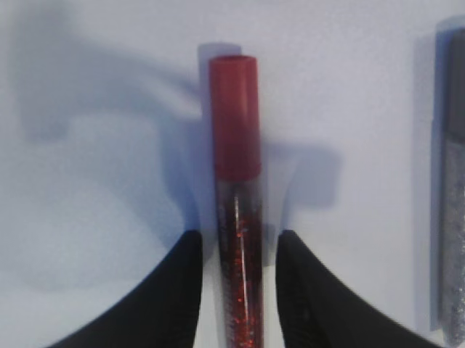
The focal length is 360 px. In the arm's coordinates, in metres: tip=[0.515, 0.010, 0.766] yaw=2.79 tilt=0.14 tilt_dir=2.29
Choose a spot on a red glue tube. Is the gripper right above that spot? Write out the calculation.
Red glue tube: at (237, 210)
Where the gripper would land: (239, 256)
Offset right in the image ≈ -0.002 m
Offset up in the image ≈ 0.024 m
Image right, in the arm's axes = (cos(yaw), sin(yaw)) = (cos(2.79), sin(2.79)) = (-0.939, 0.344)
Image up, in the arm's axes = (-sin(yaw), cos(yaw)) = (-0.344, -0.939)
Move = offset right × image right + offset up × image up = -0.002 × (-0.939, 0.344) + 0.024 × (-0.344, -0.939) = (-0.006, -0.023) m
New position = tip + move = (0.515, 0.010) + (-0.006, -0.023) = (0.509, -0.013) m
Distance to move = √((-0.006)² + (-0.023)²) = 0.024 m
Lined up (within 0.02 m)? 0.024 ≥ 0.02, so no
